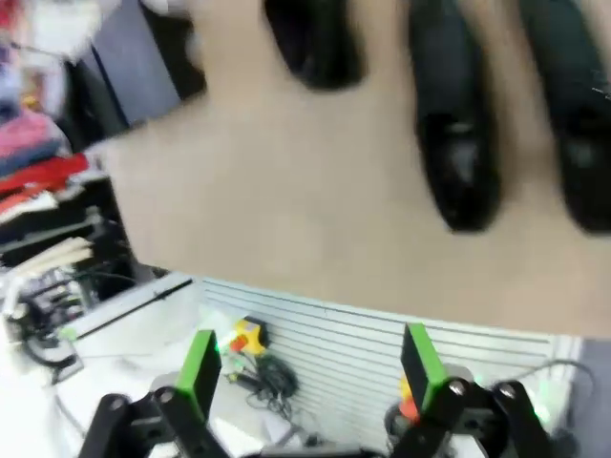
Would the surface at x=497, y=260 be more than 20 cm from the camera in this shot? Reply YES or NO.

YES

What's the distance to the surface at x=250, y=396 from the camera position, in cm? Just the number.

108.3

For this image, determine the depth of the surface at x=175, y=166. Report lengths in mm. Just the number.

685

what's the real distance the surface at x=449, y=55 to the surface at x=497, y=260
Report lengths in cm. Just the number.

23.4

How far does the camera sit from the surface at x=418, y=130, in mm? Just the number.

285

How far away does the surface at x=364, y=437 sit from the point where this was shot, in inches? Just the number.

33.2

